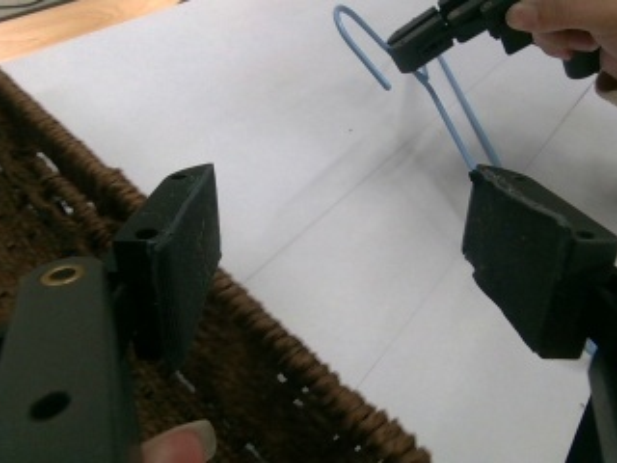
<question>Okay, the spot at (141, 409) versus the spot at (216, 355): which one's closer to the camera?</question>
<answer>the spot at (216, 355)</answer>
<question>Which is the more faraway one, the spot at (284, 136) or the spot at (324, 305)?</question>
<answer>the spot at (284, 136)</answer>
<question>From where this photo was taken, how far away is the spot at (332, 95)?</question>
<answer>0.390 m</answer>
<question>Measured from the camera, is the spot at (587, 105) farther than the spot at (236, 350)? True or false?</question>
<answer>true</answer>
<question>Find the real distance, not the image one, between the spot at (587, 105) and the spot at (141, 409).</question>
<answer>0.497 m</answer>
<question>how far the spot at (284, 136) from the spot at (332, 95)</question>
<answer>0.076 m</answer>
